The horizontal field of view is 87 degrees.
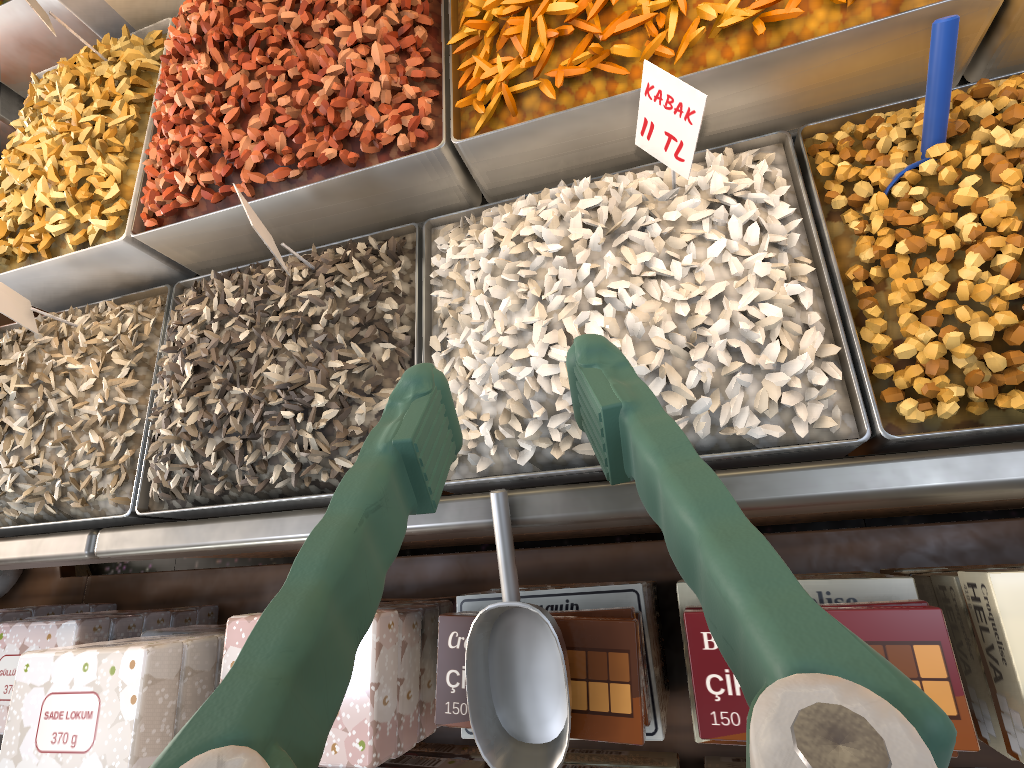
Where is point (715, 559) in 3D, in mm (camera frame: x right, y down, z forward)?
(34, 29, 90)

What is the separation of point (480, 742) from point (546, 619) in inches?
3.84

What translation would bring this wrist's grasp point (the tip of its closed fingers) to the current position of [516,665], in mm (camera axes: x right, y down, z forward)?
(3, 207, 230)

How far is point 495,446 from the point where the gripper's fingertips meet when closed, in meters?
0.24

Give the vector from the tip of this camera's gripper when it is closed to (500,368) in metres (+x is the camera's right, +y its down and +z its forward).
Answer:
(-0.009, -0.015, 0.219)

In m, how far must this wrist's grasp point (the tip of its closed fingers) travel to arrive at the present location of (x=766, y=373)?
0.25

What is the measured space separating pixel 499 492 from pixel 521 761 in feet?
0.61

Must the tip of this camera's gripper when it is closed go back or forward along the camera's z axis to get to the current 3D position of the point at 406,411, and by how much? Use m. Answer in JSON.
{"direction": "back", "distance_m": 0.022}

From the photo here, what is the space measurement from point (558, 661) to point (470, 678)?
6.5 cm

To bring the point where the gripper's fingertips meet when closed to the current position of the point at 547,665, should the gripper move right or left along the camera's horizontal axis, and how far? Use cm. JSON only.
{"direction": "right", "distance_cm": 2.6}

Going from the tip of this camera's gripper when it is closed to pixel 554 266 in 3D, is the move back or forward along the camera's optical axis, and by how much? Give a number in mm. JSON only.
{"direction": "forward", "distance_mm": 210}

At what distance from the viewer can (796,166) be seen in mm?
411

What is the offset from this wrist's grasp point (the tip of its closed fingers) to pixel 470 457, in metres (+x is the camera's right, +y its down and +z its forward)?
(-0.032, 0.052, 0.239)

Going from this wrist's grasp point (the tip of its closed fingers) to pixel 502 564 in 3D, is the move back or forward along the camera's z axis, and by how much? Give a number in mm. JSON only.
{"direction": "forward", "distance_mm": 210}

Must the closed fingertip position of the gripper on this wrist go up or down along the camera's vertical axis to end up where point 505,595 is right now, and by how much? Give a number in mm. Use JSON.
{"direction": "down", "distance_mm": 146}

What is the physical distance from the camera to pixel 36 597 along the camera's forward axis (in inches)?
35.32

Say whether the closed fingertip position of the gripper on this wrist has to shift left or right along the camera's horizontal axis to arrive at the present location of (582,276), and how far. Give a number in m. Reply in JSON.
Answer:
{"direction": "right", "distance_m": 0.050}

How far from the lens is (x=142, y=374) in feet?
1.84

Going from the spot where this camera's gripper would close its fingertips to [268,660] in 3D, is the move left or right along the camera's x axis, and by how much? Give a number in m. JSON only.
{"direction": "left", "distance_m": 0.040}

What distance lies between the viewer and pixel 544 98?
0.41 meters
